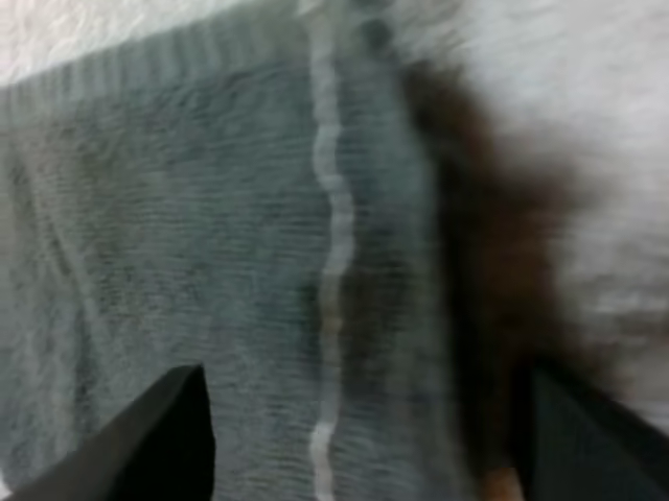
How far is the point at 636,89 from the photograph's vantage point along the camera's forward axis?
0.086m

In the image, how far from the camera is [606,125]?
3.53 inches

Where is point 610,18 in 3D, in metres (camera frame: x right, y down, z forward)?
(0.036, -0.033, 0.086)

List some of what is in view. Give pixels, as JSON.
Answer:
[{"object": "towel", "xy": [210, 262]}]

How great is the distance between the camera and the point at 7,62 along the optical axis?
0.649 feet

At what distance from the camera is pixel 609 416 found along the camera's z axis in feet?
0.277

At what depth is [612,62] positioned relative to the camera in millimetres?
87

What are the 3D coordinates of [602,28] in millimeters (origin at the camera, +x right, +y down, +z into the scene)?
(35, -32, 87)

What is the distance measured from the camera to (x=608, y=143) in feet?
0.296

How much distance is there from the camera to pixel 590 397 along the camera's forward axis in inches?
3.55

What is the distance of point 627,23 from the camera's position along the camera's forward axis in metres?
0.085
